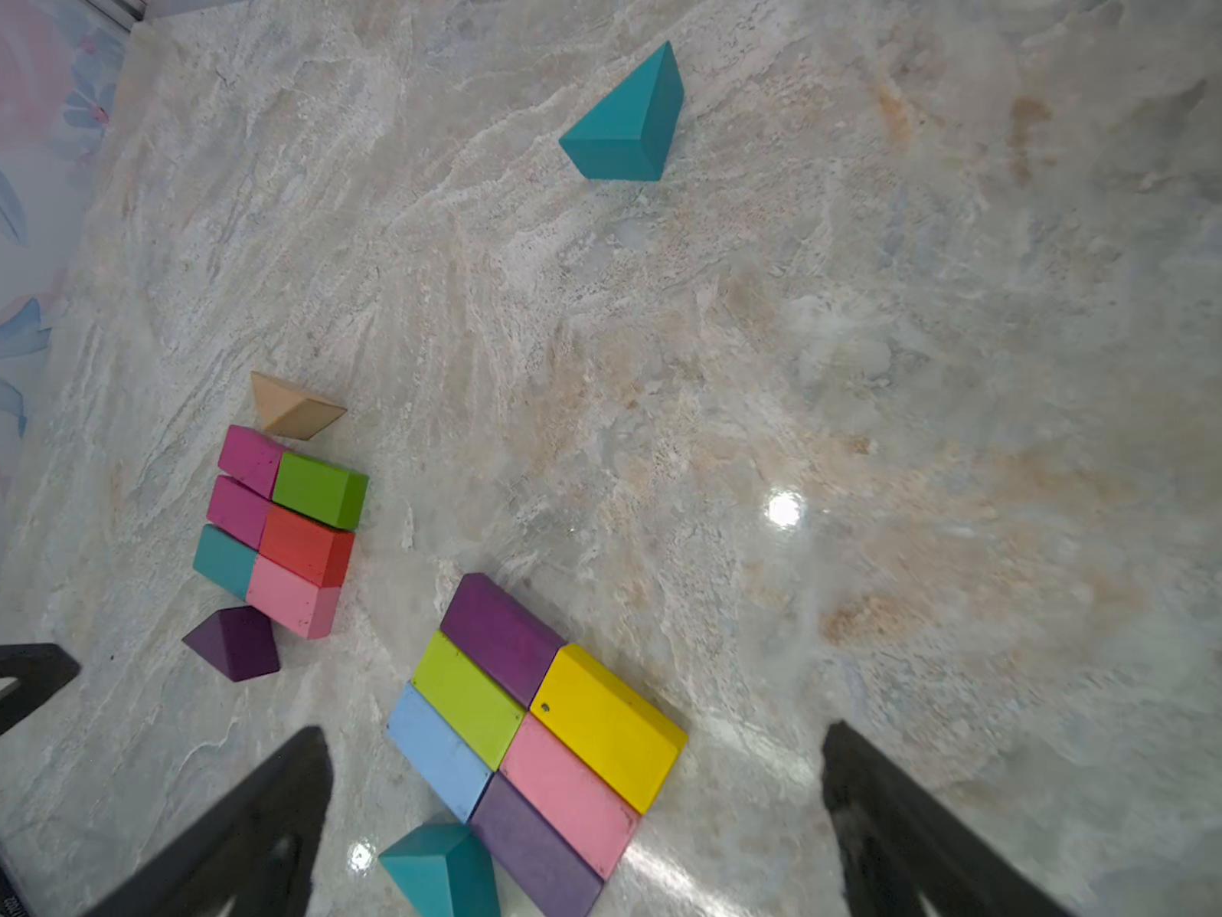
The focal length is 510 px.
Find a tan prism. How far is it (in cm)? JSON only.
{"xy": [296, 407], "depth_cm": 29.8}
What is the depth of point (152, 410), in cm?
41.3
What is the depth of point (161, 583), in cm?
38.0
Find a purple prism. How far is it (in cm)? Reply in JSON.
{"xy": [235, 645], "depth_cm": 30.1}
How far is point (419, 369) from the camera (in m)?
0.30
